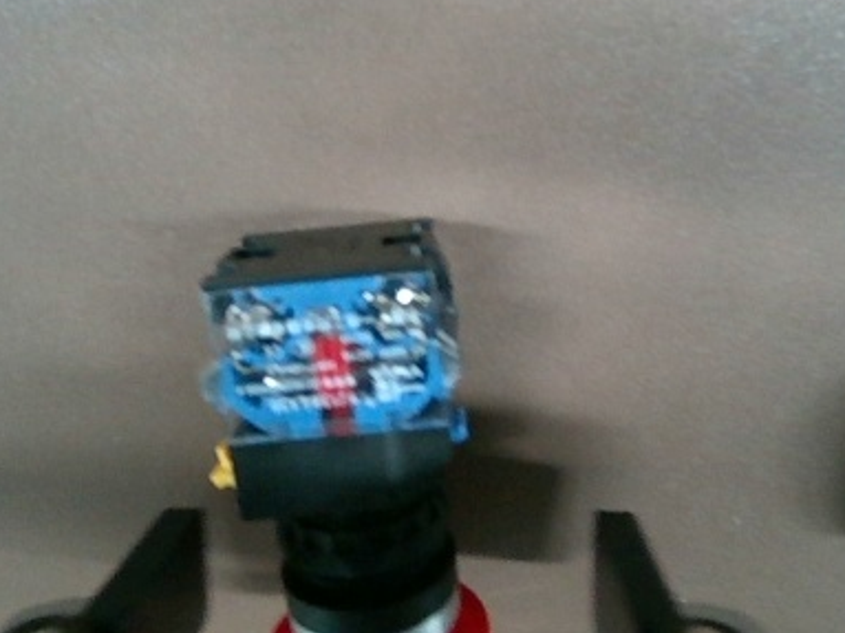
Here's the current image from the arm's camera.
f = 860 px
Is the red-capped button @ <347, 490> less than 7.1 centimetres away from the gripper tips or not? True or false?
true
